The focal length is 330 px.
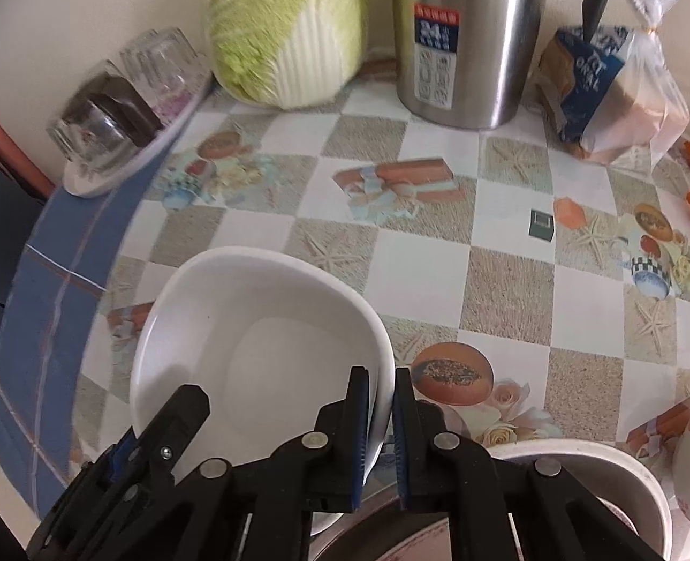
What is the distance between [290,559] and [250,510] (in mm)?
26

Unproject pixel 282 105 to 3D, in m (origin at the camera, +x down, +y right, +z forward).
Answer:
(-0.166, -0.063, 0.278)

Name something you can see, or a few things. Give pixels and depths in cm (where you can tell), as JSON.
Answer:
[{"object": "bagged bread loaf", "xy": [616, 89], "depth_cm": 14.9}, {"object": "metal pan", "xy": [632, 491]}, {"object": "cabbage", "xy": [289, 9]}, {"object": "steel thermos jug", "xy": [471, 20], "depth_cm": 16.6}]

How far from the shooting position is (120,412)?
8.44 inches

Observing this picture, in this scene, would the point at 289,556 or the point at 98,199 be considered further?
the point at 98,199

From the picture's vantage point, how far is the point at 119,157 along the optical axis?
1.026 feet

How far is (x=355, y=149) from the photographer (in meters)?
0.269

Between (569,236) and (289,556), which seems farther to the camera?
(569,236)

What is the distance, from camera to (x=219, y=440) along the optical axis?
13.8 centimetres

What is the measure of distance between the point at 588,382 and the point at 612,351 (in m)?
0.032

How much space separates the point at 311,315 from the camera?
146 mm

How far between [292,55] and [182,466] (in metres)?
0.280

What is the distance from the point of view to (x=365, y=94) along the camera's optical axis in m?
0.299

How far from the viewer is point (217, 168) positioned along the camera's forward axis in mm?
287

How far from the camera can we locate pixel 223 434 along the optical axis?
0.141 meters

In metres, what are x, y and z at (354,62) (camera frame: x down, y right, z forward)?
(-0.202, 0.004, 0.257)

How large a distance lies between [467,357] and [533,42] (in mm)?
262

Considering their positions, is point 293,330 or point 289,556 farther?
point 293,330
